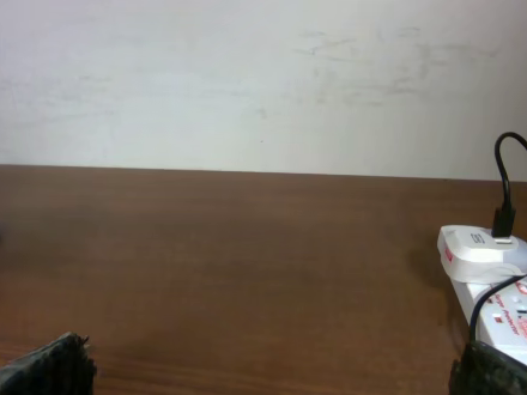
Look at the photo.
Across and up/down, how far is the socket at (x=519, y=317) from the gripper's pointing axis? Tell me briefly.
It's 19.1cm right and 13.0cm down in the gripper's frame.
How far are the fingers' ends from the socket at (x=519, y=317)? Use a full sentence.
Distance from the claw tips to the socket at (x=519, y=317) is estimated at 28.9cm.
